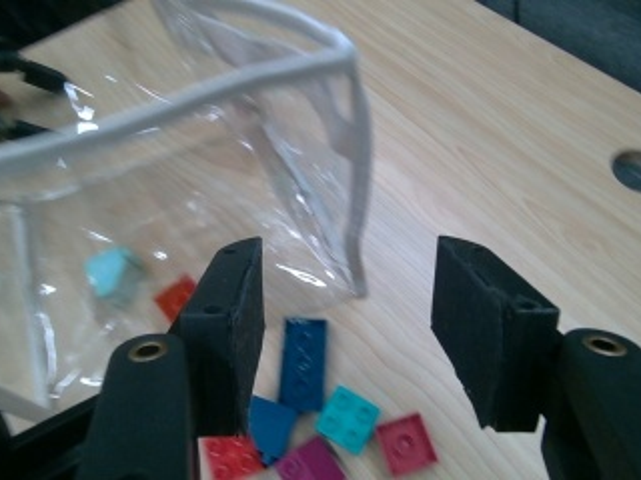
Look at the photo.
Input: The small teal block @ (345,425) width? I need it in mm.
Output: 33 millimetres
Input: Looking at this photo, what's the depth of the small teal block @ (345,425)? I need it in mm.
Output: 272 millimetres
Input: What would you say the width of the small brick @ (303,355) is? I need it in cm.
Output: 2.8 centimetres
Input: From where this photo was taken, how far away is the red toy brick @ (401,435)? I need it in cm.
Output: 27.4 centimetres
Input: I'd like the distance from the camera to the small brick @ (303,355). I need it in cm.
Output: 30.1 centimetres
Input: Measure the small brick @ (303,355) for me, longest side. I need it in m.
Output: 0.062 metres
